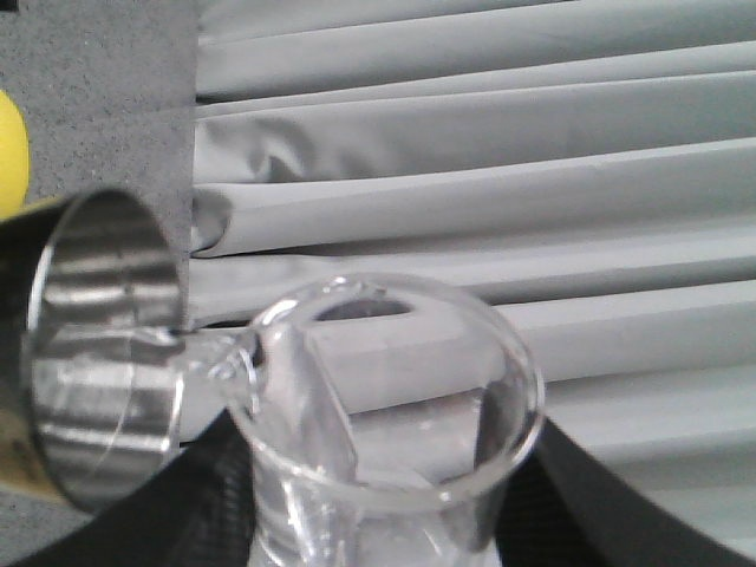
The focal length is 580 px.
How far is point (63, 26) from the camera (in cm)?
45.7
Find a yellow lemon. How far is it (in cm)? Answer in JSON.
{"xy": [14, 142], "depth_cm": 26.4}
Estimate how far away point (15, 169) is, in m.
0.265
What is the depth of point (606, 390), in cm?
60.1
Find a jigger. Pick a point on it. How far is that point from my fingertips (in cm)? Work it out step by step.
Where the fingertips would meet: pixel (385, 428), depth ≈ 11.7 cm
Jigger: pixel (90, 401), depth ≈ 9.7 cm
Ahead = object depth - fingertip depth = 9.7 - 11.7 = -2.0 cm
Right of the fingertips ≈ -4.9 cm
Down from the fingertips ≈ -1.0 cm
Straight-line distance = sqrt(ahead^2 + right^2 + down^2) = sqrt((-2.0)^2 + (-4.9)^2 + (-1.0)^2) = 5.4 cm
